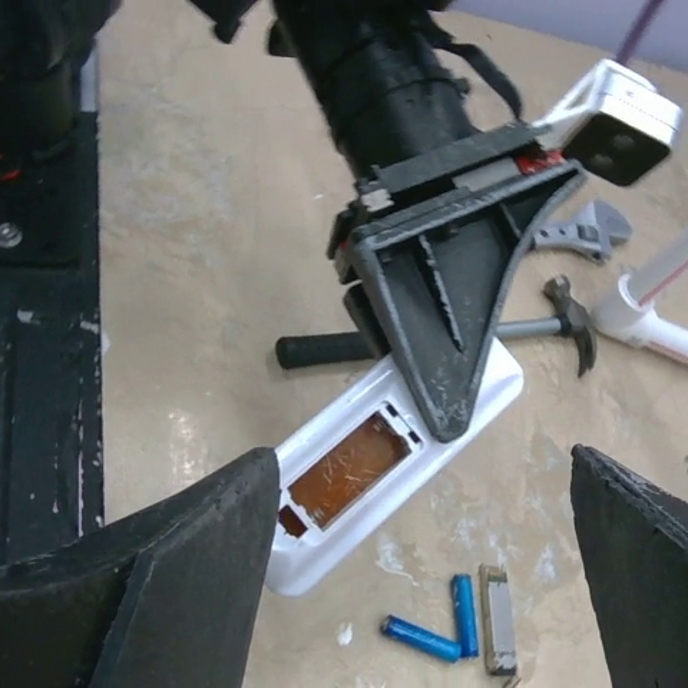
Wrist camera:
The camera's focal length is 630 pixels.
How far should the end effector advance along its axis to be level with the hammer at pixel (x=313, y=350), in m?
about 0.175 m
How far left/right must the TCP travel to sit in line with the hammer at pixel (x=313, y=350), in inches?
left by 2.7 in
